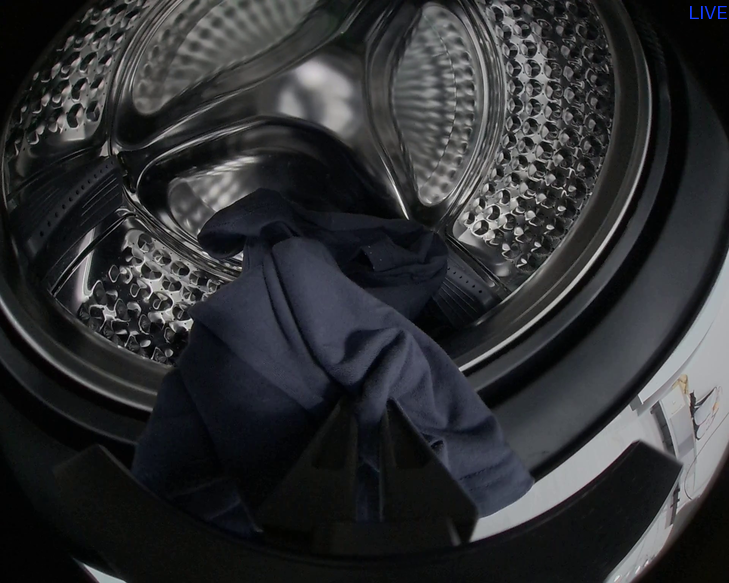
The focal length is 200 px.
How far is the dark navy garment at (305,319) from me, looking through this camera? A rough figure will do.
0.09 m
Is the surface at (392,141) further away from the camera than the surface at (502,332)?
yes
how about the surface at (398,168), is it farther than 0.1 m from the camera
yes
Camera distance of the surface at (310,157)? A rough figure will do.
0.19 m
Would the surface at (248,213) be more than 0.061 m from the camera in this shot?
yes
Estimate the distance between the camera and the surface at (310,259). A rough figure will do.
0.10 m
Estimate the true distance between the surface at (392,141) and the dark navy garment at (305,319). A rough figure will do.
0.22 m
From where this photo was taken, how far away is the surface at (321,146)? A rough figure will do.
0.18 m
